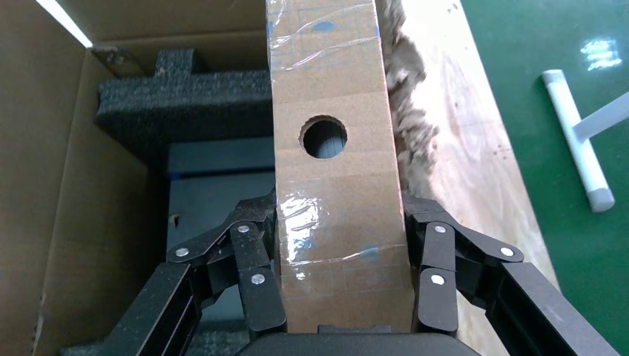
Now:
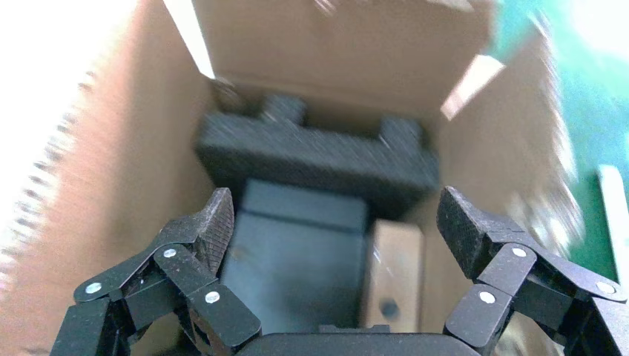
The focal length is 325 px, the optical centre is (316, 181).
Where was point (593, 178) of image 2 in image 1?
[539, 84]
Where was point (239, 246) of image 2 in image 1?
[176, 211]
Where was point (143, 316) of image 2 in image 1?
on the gripper
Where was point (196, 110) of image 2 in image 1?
[85, 81]
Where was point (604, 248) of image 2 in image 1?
[562, 148]
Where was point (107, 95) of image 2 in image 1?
out of view
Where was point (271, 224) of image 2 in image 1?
[203, 182]
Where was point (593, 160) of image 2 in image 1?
[539, 69]
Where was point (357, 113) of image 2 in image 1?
[253, 48]
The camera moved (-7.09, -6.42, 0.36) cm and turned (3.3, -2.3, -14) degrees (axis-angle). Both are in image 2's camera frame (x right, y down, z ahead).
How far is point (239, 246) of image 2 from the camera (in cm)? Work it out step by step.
Same point in image 1: (176, 211)
Lens distortion: small
Corrected for the turn = (176, 211) rotated by (-3.3, 2.3, 14) degrees = (185, 196)
Disparity in x = 185 - 239 = -54 px
Pixels from centre = 185 - 316 = -131 px
Depth = (focal length · move right - pixels from centre · move ahead) / disparity = (325 · (-7.09) - (-131) · 0.36) / (-54) = (-2304.25 - (-47.16)) / (-54) = -2257.09 / (-54) = 41.8 cm
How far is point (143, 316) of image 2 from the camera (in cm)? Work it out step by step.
Same point in image 1: it moves with the camera, so can't triangulate
Depth by eye ≈ 9.1 cm
